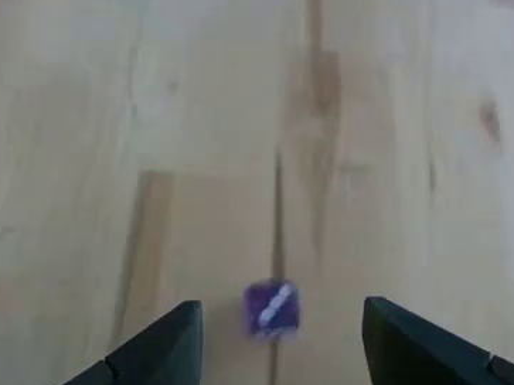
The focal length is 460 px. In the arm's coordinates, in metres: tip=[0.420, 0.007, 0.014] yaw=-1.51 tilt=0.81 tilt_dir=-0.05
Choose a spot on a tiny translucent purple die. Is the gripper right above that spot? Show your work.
Tiny translucent purple die: at (271, 296)
Going straight down, the gripper lands at: (277, 346)
Error right in the picture ≈ -0.002 m
Error up in the picture ≈ 0.012 m
Picture right, in the arm's axes = (cos(yaw), sin(yaw)) = (cos(-1.51), sin(-1.51)) = (0.061, -0.998)
Picture up, in the arm's axes = (-sin(yaw), cos(yaw)) = (0.998, 0.061)
Move = error right * picture right + error up * picture up = -0.002 * (0.061, -0.998) + 0.012 * (0.998, 0.061) = (0.012, 0.003) m
Target = tip + move = (0.420, 0.007) + (0.012, 0.003) = (0.432, 0.010) m
Length of the move = sqrt(0.012^2 + 0.003^2) = 0.012 m
Lined up (within 0.02 m)? 0.012 < 0.02, so yes
